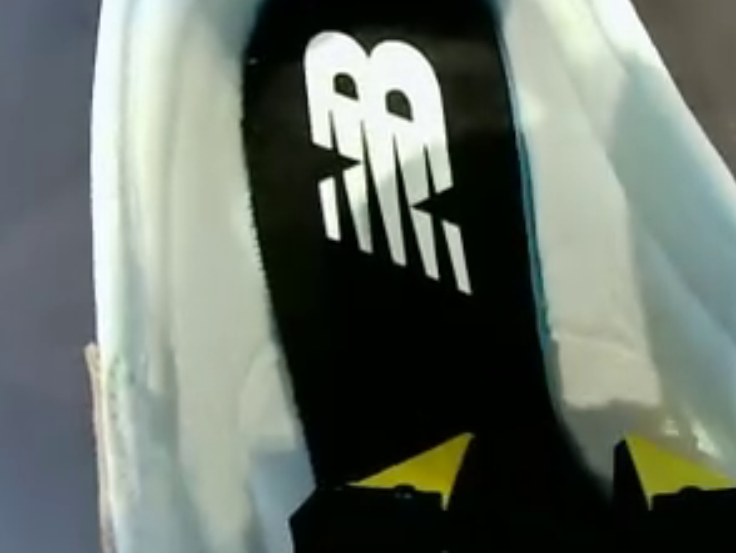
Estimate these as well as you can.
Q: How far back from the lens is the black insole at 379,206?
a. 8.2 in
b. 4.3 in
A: b
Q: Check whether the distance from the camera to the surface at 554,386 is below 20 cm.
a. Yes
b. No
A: a
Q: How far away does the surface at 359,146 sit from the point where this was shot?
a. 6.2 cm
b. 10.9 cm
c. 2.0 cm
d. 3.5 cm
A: b
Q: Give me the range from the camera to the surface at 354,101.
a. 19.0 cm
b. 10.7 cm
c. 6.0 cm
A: b
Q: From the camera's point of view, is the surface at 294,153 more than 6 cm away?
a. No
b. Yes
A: b
